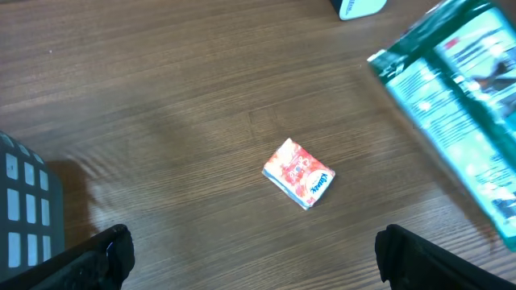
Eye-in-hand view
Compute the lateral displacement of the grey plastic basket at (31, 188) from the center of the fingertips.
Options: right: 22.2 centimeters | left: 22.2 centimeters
left: 22.2 centimeters
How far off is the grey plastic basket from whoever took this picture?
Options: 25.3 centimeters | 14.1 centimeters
25.3 centimeters
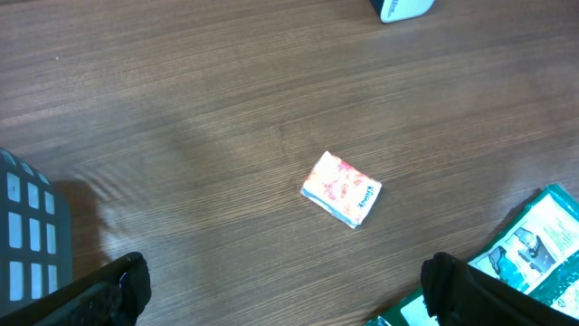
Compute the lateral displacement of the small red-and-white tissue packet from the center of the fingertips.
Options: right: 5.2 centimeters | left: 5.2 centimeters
right: 5.2 centimeters
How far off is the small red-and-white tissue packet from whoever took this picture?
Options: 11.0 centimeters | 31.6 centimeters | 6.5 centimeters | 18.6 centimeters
31.6 centimeters
